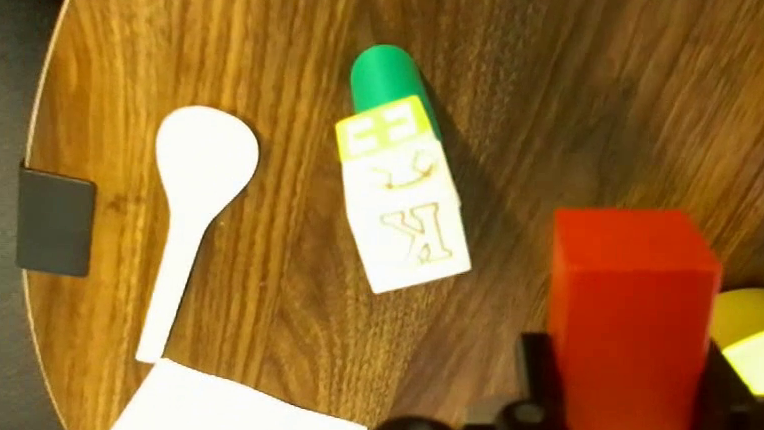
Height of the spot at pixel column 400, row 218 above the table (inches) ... 4.7
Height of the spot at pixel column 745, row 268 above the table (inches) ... 0.0
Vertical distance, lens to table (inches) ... 11.4
